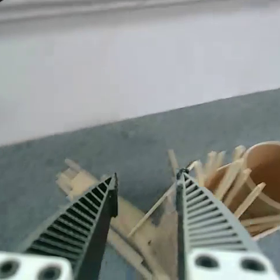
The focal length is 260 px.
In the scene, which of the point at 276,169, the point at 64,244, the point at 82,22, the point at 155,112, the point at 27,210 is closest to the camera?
the point at 64,244

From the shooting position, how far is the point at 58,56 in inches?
15.99

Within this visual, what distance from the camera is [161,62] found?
482 mm

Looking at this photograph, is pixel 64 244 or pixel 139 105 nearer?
pixel 64 244

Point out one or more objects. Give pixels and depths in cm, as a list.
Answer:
- pale wall (118, 76): 47.3 cm

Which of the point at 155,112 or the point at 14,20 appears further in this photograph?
the point at 155,112

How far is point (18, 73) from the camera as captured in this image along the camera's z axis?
406 mm

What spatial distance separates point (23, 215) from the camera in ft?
1.359

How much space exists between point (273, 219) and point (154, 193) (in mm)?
218

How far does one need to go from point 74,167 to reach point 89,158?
3.3cm

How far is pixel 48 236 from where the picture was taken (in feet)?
0.291

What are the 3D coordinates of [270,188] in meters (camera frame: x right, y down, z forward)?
(0.149, 0.055, 0.308)

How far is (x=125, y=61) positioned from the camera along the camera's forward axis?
1.490 feet

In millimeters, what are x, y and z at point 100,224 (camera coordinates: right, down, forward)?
(-16, 34, 104)

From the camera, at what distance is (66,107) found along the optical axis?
0.485m

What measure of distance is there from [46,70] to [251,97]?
454 mm

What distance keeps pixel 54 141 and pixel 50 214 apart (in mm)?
156

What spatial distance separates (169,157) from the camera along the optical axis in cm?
49.7
